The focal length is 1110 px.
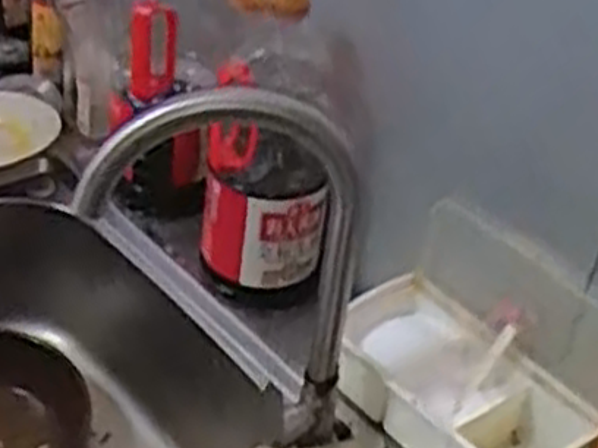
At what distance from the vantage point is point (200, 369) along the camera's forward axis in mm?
1162

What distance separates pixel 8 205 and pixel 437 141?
46.1cm

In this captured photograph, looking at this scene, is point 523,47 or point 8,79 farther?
point 8,79

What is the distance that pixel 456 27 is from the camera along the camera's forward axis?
0.91m

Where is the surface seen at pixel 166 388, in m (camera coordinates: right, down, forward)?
(-0.144, 0.179, 1.203)

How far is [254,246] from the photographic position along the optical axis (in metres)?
1.00

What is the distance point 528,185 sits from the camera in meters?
0.98

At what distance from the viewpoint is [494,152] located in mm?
975

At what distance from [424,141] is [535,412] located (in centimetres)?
24.9

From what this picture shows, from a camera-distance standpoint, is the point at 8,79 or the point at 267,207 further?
the point at 8,79

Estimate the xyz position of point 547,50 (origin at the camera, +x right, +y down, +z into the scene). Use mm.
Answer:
(203, -143, 921)

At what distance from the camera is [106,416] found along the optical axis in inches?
44.77

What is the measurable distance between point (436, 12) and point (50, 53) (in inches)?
20.94

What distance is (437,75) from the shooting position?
0.94m

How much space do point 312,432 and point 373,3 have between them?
1.156ft

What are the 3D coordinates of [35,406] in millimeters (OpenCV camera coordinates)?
(-268, 186, 1121)

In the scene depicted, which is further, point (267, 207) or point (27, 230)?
point (27, 230)

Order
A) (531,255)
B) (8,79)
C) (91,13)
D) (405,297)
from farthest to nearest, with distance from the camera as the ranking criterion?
(8,79) → (91,13) → (405,297) → (531,255)

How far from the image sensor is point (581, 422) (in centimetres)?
88.9

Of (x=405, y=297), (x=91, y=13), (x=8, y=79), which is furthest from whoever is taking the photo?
(x=8, y=79)

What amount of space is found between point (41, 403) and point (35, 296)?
142mm

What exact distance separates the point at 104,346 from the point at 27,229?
0.17 meters

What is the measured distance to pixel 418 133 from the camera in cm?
97.5
